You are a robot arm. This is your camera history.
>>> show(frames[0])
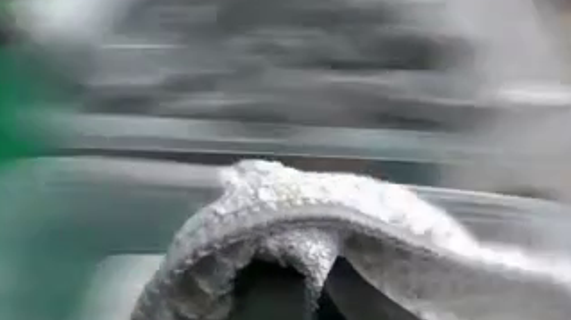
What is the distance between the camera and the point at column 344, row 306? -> The distance from the camera to the point at column 344, row 306 is 8.2 cm.
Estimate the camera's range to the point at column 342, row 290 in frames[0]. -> Seen from the camera, the point at column 342, row 290 in frames[0] lies at a depth of 8.8 cm.
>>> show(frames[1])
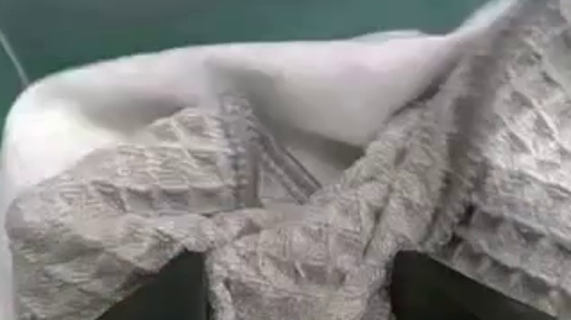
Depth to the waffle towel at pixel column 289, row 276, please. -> From the viewpoint of this photo, the waffle towel at pixel column 289, row 276 is 10.6 cm away.
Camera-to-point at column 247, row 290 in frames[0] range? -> Measured from the camera, the point at column 247, row 290 in frames[0] is 8.9 cm away.
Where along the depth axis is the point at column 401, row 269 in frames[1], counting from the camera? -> The distance from the camera to the point at column 401, row 269 in frames[1] is 10.4 cm.
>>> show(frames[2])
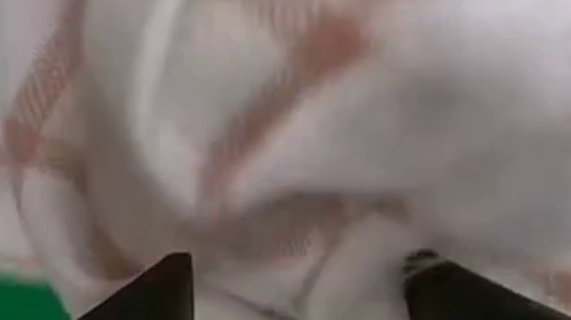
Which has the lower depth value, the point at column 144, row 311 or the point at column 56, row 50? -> Looking at the point at column 144, row 311 and the point at column 56, row 50, the camera sits closer to the point at column 144, row 311.
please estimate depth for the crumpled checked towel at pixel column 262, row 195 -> The distance from the camera to the crumpled checked towel at pixel column 262, row 195 is 10.7 cm.
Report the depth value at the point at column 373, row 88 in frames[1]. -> Measured from the camera, the point at column 373, row 88 in frames[1] is 12.2 cm away.
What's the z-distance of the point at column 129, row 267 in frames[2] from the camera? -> The estimated depth of the point at column 129, row 267 in frames[2] from the camera is 11.9 cm.
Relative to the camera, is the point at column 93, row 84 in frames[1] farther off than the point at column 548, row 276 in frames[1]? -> Yes.
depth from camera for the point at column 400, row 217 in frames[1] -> From where the picture was taken, the point at column 400, row 217 in frames[1] is about 11.1 cm away.
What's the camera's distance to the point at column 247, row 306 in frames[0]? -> The camera is separated from the point at column 247, row 306 in frames[0] by 8.1 cm.
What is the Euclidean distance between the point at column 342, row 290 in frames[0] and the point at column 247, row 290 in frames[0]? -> The point at column 342, row 290 in frames[0] and the point at column 247, row 290 in frames[0] are 1.4 cm apart.
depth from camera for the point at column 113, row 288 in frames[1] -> The z-distance from the camera to the point at column 113, row 288 in frames[1] is 10.3 cm.
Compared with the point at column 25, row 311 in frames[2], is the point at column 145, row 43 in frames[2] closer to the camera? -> Yes.
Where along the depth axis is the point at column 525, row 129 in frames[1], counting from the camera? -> From where the picture was taken, the point at column 525, row 129 in frames[1] is about 11.0 cm away.
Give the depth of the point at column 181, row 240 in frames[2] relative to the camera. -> The distance between the camera and the point at column 181, row 240 in frames[2] comes out to 11.3 cm.
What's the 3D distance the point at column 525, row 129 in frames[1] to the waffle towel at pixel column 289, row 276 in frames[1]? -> The actual distance between the point at column 525, row 129 in frames[1] and the waffle towel at pixel column 289, row 276 in frames[1] is close to 5.2 cm.
